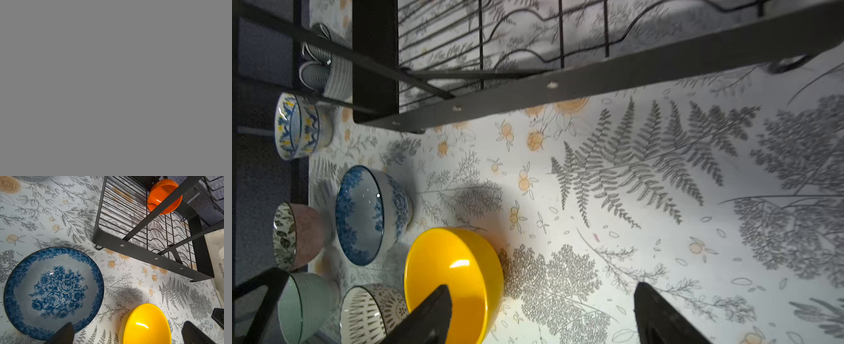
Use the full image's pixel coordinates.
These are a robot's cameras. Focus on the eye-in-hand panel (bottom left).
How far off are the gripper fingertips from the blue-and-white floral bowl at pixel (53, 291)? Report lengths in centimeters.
15.4 cm

